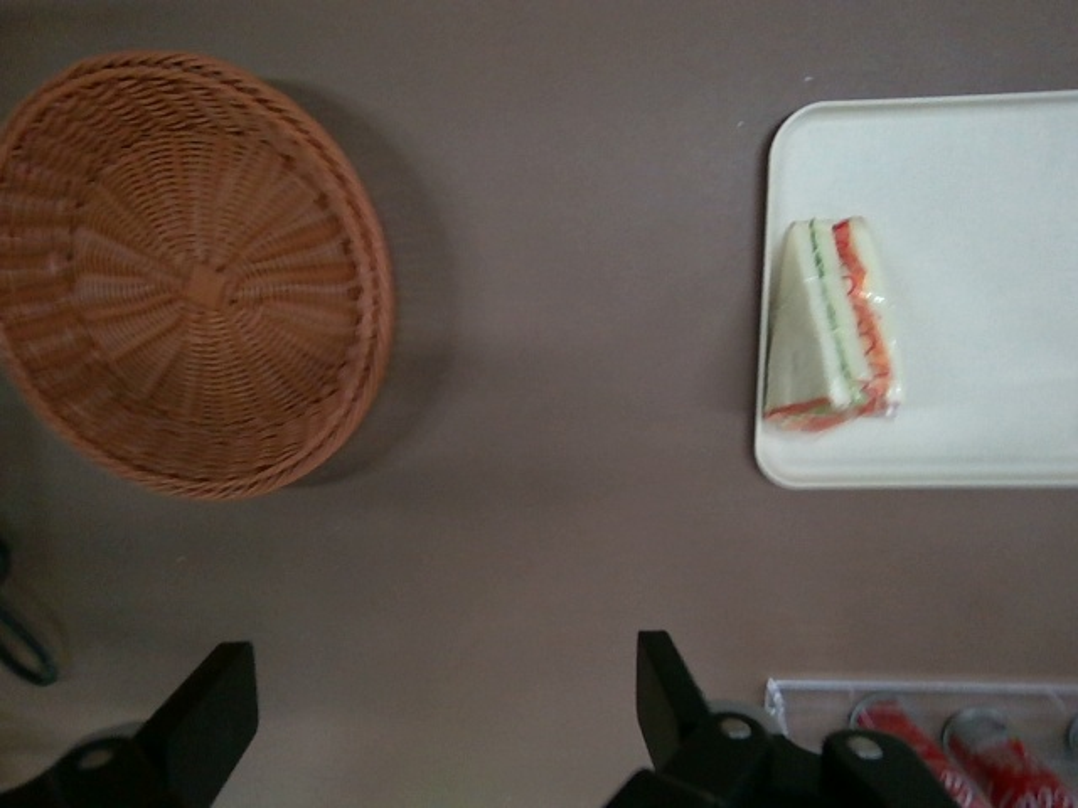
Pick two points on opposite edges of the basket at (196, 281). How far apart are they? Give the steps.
Actual span ≈ 29.2 cm
Edge pixels: (197, 56), (197, 497)
Span in pixels = 497 - 56 = 441 px
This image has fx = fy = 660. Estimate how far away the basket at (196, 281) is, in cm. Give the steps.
Distance from the camera = focal length * actual span / span in pixels = 660 * 29.2 / 441 = 43.7 cm
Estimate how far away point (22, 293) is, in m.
0.46
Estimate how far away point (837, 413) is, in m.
0.40
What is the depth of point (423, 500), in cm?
51.9
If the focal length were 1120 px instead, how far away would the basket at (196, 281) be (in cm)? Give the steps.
Distance from the camera = focal length * actual span / span in pixels = 1120 * 29.2 / 441 = 74.2 cm
